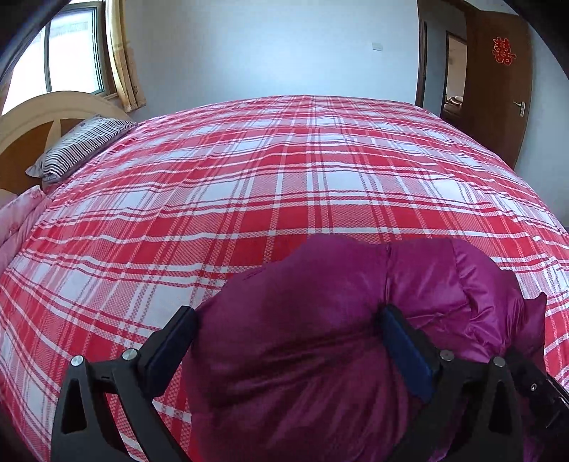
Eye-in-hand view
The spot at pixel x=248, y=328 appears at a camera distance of 3.8in.
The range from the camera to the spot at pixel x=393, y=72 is 51.3in.
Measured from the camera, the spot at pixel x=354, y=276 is 4.3in away.
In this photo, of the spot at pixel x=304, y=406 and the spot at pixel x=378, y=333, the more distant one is the spot at pixel x=378, y=333.
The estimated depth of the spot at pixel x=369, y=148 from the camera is 12.9in.
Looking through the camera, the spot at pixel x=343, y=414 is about 2.8in away.
